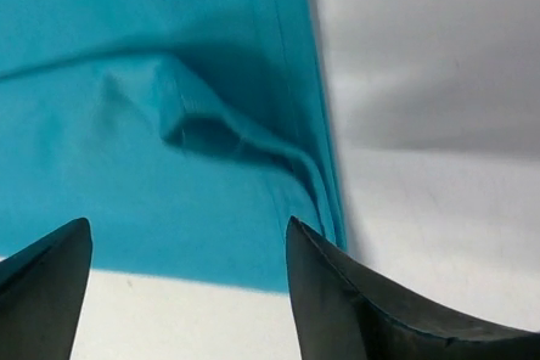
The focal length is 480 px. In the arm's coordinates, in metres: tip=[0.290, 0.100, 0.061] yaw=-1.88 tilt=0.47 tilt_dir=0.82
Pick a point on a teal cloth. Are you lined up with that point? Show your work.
Teal cloth: pixel (35, 57)
Spot straight below the gripper: (239, 154)
Gap right in the image ≈ -0.095 m
Gap up in the image ≈ 0.020 m
Image right, in the arm's axes = (cos(yaw), sin(yaw)) = (cos(-1.88), sin(-1.88)) = (-0.304, -0.953)
Image up, in the arm's axes = (-sin(yaw), cos(yaw)) = (0.953, -0.304)
Move = gap right × image right + gap up × image up = -0.095 × (-0.304, -0.953) + 0.020 × (0.953, -0.304) = (0.048, 0.084) m
New position = tip + move = (0.290, 0.100) + (0.048, 0.084) = (0.338, 0.184) m
Distance to move = √(0.048² + 0.084²) = 0.097 m
Lined up (within 0.02 m)? 0.097 ≥ 0.02, so no
